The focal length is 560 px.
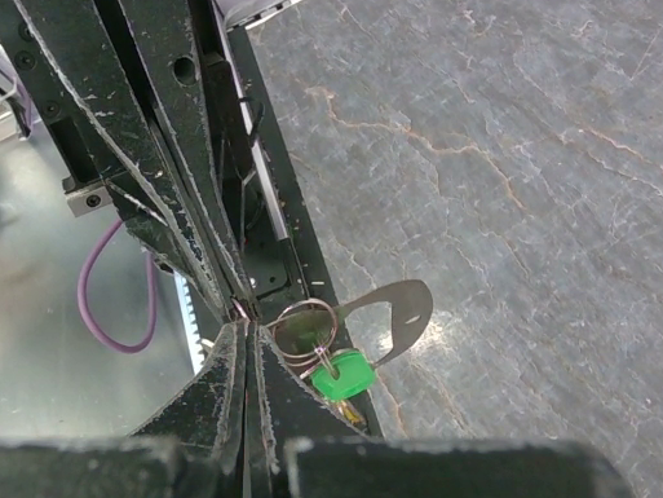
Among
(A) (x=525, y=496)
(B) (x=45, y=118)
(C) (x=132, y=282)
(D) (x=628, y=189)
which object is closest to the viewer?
(A) (x=525, y=496)

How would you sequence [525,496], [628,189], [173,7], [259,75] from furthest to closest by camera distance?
[259,75] > [628,189] > [173,7] > [525,496]

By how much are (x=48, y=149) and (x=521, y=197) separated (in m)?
0.562

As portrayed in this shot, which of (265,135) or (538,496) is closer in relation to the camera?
(538,496)

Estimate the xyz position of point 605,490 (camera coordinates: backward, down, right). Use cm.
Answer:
(-3.4, 1.4, 1.6)

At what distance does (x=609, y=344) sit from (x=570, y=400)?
0.054m

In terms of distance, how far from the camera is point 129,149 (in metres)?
0.168

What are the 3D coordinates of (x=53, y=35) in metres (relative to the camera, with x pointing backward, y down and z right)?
(-0.154, -0.062, -0.081)

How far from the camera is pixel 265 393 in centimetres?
9.6

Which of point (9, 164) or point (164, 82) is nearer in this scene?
point (164, 82)

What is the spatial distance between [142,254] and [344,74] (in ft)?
0.970

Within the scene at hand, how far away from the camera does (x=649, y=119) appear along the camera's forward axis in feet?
1.743

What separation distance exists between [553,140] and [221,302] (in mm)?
455

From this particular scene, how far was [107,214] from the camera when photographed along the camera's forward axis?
2.044ft

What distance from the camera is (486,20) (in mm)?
608

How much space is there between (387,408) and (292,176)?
0.254 metres

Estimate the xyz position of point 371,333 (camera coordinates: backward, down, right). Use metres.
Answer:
(-0.511, 0.076, 0.034)

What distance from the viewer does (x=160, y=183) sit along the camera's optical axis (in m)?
0.170

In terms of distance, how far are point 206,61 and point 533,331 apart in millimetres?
380

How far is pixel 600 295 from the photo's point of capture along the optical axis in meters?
0.484

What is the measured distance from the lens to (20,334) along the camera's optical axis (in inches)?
23.21

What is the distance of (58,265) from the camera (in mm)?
612

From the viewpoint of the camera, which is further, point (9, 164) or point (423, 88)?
point (9, 164)
